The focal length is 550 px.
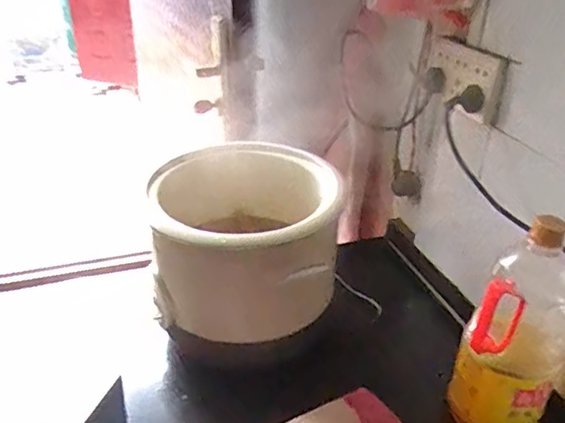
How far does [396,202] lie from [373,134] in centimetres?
14.2

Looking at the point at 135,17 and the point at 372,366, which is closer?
the point at 372,366

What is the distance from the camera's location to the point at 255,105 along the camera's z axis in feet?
4.326

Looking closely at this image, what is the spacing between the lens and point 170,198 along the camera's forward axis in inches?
31.31

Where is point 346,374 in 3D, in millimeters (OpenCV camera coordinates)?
(123, 312, 1051)

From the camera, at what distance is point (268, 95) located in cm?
135.3

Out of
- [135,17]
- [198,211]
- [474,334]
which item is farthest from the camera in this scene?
[135,17]

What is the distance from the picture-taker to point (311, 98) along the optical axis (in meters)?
1.433

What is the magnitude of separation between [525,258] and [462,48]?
0.342 meters

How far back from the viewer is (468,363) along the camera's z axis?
0.659m

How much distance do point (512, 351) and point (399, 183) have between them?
0.431m

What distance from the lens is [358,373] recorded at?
106.0 cm

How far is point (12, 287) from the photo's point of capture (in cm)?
216.4

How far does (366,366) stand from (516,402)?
44.0 centimetres

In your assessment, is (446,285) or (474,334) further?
(446,285)

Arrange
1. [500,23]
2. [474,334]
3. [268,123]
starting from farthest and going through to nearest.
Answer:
[268,123], [500,23], [474,334]

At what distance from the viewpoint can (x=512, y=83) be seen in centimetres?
72.9

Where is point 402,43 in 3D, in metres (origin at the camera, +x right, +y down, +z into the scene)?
(0.209, -0.292, 0.953)

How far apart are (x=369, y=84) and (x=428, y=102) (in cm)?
17.7

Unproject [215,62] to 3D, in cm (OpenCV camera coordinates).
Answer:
(-14.2, -31.4, 115.6)

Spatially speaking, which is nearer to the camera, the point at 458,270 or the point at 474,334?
the point at 474,334

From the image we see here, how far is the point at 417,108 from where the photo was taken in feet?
2.966

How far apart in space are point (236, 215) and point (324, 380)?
15.05 inches
